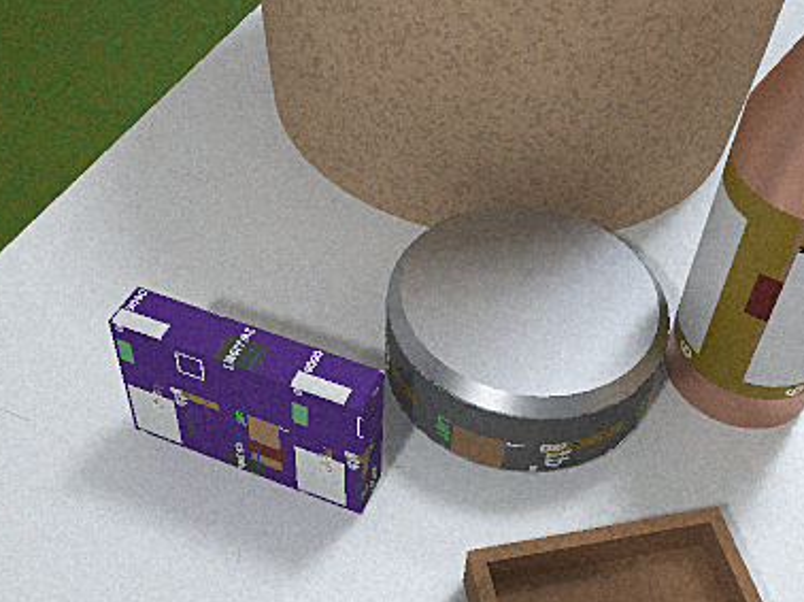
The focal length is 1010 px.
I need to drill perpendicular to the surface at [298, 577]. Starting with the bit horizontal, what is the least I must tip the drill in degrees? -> 90
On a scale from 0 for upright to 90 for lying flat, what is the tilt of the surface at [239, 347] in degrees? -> 90
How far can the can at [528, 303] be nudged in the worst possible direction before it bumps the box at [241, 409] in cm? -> 1.8
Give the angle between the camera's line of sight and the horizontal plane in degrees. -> 48
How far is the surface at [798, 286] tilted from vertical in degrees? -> 0
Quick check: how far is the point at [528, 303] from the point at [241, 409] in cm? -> 8.8
